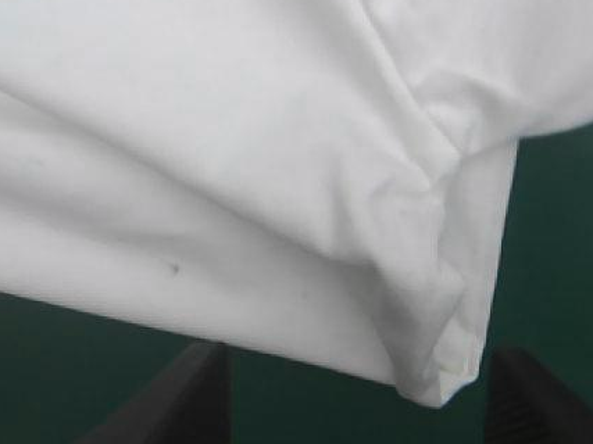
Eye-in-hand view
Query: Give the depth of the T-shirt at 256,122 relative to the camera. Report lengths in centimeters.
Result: 17.1
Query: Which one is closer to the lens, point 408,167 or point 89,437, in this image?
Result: point 89,437
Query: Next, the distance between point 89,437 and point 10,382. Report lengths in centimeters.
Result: 14.8
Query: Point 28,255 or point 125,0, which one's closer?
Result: point 125,0
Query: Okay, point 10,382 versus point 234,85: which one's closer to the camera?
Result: point 234,85
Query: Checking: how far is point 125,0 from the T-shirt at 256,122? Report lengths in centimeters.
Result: 4.2
